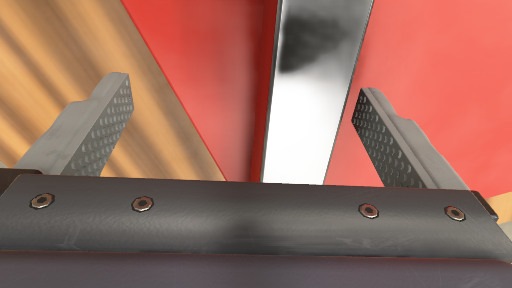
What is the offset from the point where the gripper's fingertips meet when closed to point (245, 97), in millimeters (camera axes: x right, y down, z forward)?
(-1, -3, 16)

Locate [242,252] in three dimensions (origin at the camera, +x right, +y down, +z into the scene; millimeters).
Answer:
(-3, 22, 65)

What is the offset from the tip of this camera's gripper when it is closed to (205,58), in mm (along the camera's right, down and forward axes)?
(-20, -20, 0)

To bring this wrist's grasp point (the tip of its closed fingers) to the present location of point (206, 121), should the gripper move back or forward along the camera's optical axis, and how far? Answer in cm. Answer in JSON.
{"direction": "forward", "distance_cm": 2.3}

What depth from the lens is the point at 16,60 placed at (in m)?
0.272

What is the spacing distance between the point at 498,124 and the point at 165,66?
209 millimetres

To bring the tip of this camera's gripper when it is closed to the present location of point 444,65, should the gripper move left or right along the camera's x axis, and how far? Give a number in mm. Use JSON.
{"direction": "right", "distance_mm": 108}

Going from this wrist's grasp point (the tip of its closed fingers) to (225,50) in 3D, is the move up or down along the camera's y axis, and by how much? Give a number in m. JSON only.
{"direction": "up", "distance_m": 0.023}

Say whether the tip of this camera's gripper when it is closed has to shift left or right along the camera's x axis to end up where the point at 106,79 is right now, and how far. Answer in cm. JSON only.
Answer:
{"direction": "left", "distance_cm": 6.1}

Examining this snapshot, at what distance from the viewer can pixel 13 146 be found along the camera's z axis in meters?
0.324

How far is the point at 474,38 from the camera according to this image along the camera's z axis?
6.70 inches

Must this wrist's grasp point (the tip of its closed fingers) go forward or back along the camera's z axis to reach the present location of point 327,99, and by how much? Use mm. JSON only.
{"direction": "back", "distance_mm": 21}

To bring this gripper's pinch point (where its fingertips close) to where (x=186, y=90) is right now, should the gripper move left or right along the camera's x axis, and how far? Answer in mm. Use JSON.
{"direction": "left", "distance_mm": 32}

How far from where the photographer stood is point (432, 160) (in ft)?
0.373

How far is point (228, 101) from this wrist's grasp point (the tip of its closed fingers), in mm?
19

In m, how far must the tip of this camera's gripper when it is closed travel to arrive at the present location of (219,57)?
0.024

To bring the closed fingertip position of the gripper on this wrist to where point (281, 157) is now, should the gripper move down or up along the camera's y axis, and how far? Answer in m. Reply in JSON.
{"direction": "down", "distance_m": 0.029}

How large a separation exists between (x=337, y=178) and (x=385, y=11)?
112 millimetres

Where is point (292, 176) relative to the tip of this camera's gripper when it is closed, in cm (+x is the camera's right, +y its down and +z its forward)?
(2.4, 4.0, 0.7)
